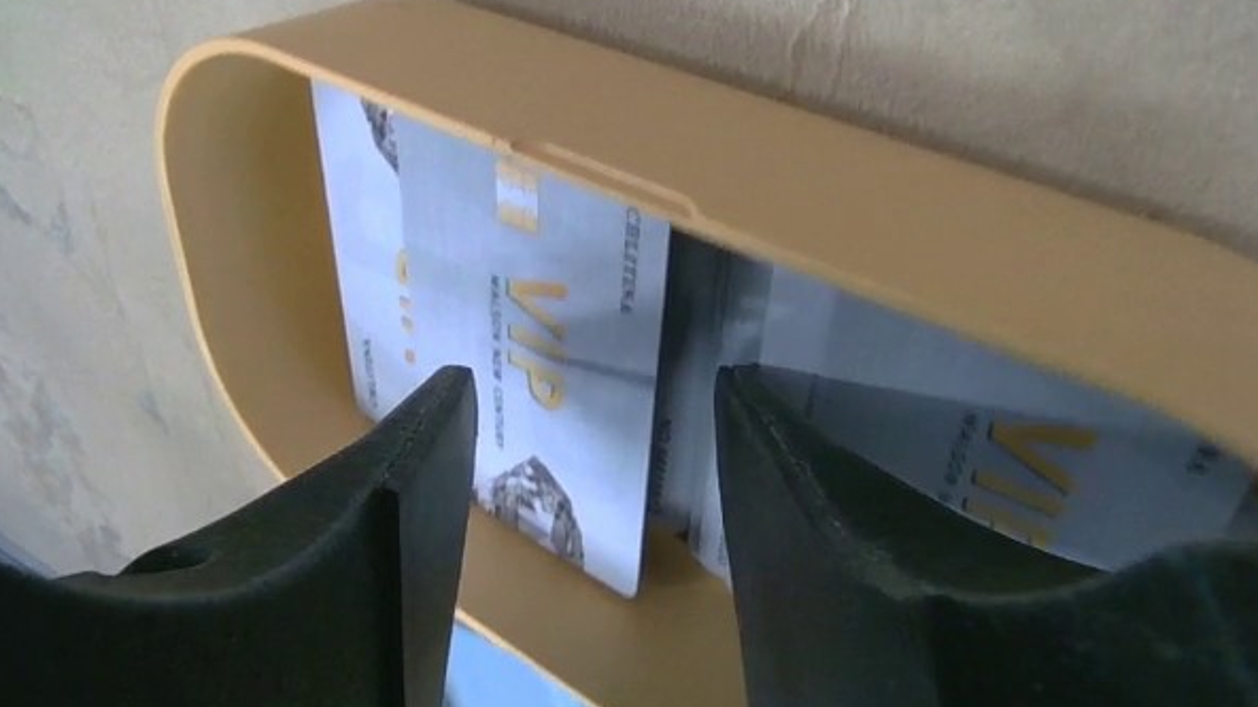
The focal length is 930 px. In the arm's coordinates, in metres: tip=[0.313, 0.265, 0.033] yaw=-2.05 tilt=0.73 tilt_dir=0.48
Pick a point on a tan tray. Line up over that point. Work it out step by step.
Tan tray: pixel (1108, 296)
Spot straight below the gripper: (598, 379)
Error right in the image: about 0.068 m
Error up in the image: about 0.042 m
Image right, in the arm's axes = (cos(yaw), sin(yaw)) = (cos(-2.05), sin(-2.05)) = (-0.461, -0.887)
Image up, in the arm's axes = (-sin(yaw), cos(yaw)) = (0.887, -0.461)
Move = error right * image right + error up * image up = 0.068 * (-0.461, -0.887) + 0.042 * (0.887, -0.461) = (0.006, -0.080) m
Target = tip + move = (0.313, 0.265) + (0.006, -0.080) = (0.319, 0.185) m
Length of the move = sqrt(0.006^2 + (-0.080)^2) = 0.080 m
Lined up before moving (within 0.02 m)? 0.080 >= 0.02, so no
